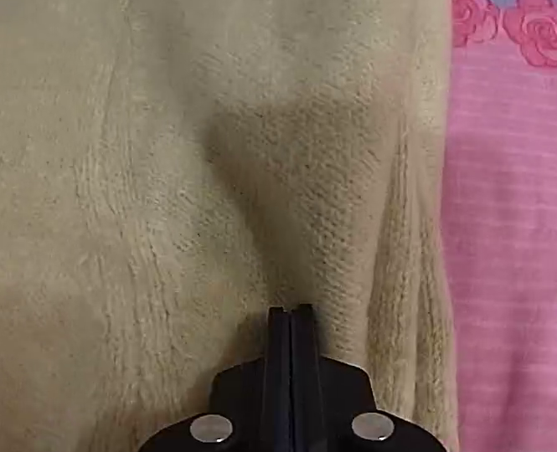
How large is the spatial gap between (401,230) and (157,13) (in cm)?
9.9

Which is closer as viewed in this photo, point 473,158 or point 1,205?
point 1,205

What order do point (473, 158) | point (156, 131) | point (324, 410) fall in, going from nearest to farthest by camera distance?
point (324, 410) → point (156, 131) → point (473, 158)

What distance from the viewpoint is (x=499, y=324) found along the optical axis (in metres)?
0.15

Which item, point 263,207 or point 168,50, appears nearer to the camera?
point 263,207

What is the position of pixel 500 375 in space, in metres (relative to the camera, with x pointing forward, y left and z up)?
(0.147, -0.069, -0.047)

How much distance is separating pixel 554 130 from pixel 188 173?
130 millimetres

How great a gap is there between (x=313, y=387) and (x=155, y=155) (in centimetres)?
7.7

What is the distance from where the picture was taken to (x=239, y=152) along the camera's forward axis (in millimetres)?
128

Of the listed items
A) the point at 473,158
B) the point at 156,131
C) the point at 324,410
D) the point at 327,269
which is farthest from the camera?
the point at 473,158

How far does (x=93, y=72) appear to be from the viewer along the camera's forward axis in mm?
150

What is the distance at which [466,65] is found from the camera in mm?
183

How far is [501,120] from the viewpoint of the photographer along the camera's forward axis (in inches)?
6.81

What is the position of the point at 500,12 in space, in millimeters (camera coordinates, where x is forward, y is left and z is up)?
(188, -91, 87)

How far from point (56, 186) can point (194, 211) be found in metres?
0.04

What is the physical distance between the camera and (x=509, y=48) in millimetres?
181

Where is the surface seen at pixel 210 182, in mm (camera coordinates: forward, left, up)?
(131, 17, 11)

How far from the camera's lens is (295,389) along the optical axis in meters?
0.09

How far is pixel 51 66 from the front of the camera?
15.5cm

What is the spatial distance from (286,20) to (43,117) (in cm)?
8.0

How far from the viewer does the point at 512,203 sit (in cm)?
16.3
